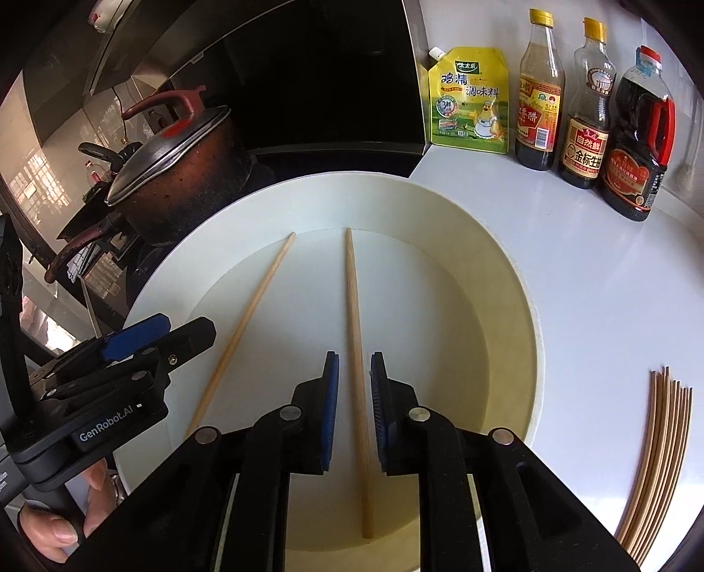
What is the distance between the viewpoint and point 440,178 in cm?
31.4

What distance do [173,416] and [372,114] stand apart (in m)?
0.461

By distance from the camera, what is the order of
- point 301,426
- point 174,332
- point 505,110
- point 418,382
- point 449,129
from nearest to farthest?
1. point 301,426
2. point 174,332
3. point 418,382
4. point 505,110
5. point 449,129

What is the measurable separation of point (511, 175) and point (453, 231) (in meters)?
0.229

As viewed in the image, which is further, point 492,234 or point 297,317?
point 297,317

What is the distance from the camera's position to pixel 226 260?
0.250m

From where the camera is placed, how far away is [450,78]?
283 mm

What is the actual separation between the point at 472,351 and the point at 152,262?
360mm

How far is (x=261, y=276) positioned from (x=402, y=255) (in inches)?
5.04

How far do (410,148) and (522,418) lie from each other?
397 mm

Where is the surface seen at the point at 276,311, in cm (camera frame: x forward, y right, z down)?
(21.2, -6.2, 0.9)

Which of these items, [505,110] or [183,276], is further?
[505,110]

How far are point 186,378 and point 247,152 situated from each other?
0.276 meters

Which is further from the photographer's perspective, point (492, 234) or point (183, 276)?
point (183, 276)

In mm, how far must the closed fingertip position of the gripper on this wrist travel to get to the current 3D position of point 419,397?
51

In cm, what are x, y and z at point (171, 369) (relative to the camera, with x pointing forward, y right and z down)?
(11.2, -9.2, 3.5)

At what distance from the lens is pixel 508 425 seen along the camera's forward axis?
98 mm

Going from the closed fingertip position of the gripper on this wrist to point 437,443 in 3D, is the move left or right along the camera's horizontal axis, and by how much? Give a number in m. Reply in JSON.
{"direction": "right", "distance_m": 0.022}

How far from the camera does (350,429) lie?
0.150m

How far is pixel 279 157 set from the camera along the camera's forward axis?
18.22 inches

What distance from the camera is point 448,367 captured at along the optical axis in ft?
0.522

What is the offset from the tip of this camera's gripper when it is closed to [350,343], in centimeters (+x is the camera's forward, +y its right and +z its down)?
(5.3, -0.3, -0.7)

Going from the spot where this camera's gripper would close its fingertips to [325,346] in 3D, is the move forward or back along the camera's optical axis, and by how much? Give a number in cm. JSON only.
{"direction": "forward", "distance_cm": 5.7}

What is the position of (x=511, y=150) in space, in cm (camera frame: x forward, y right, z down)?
(33.0, 25.3, -23.9)

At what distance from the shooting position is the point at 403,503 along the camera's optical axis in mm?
118

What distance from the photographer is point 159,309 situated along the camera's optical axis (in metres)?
0.204

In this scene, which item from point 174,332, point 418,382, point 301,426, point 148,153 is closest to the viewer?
point 301,426
